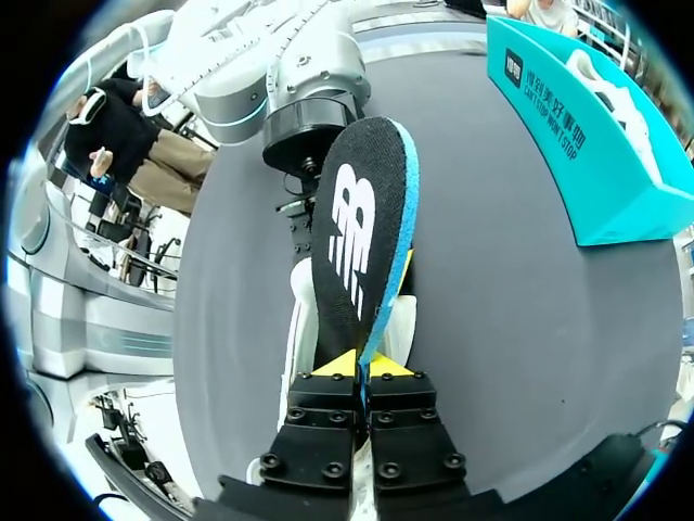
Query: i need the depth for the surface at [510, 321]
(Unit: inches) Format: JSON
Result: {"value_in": 7.2}
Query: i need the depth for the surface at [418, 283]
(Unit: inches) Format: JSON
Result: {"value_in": 8.7}
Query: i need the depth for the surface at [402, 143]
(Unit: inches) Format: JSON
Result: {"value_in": 2.6}
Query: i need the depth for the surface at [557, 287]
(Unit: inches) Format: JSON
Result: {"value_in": 6.8}
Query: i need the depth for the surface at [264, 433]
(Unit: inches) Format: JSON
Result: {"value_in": 8.7}
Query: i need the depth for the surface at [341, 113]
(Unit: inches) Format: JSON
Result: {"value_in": 4.9}
